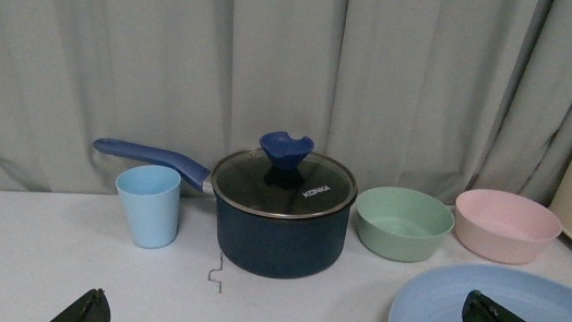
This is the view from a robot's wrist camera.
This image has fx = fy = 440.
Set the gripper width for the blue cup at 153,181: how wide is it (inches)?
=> 2.5in, roughly.
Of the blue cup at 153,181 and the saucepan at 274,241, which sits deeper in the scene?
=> The farther one is the blue cup.
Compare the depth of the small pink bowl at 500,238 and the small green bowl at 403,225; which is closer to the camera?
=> The small pink bowl is closer.
